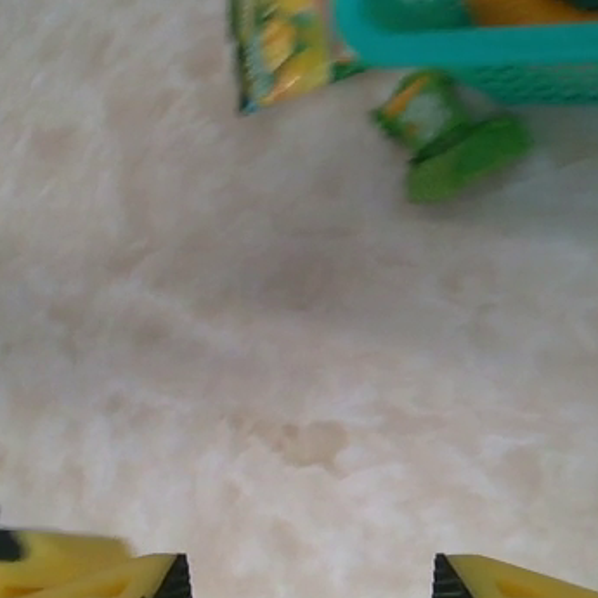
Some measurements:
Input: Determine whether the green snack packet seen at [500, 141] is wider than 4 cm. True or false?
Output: False.
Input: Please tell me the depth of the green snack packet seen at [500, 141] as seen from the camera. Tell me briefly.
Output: The distance from the camera to the green snack packet seen at [500, 141] is 33 cm.
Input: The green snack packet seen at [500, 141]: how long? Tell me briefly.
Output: Along its longest axis, the green snack packet seen at [500, 141] measures 6 cm.
